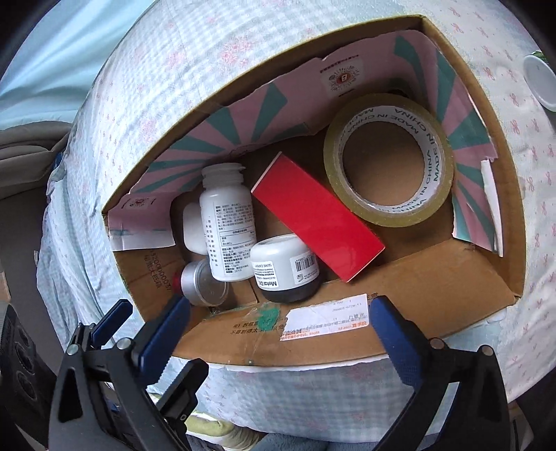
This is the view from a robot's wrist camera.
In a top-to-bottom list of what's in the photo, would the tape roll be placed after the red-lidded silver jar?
no
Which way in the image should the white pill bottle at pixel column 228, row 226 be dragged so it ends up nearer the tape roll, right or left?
right
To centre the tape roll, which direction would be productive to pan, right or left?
right
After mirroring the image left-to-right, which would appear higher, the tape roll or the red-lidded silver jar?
the tape roll
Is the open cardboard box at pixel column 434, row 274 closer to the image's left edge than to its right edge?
no
